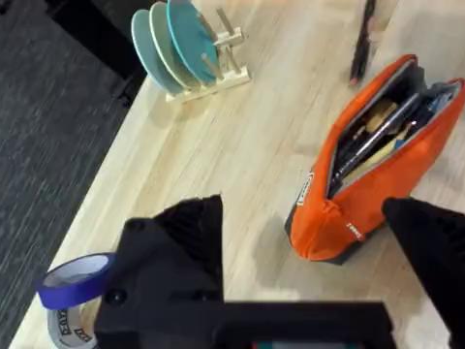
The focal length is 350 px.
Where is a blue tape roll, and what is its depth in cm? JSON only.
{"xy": [58, 292], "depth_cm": 40.1}
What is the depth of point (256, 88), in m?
0.483
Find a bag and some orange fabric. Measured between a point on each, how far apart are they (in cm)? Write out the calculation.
Bag: pixel (392, 127), depth ≈ 37.5 cm
Orange fabric: pixel (324, 236), depth ≈ 33.1 cm
Gap in the image plane ≈ 13.8 cm
Depth gap = 37.5 - 33.1 = 4.4 cm
Total distance = √(gap in the image plane² + depth gap²) = √(13.8² + 4.4²) = 14.5 cm
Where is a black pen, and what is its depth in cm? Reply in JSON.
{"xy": [362, 48], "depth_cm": 43.5}
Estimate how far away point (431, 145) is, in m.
0.314
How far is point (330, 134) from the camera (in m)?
0.325
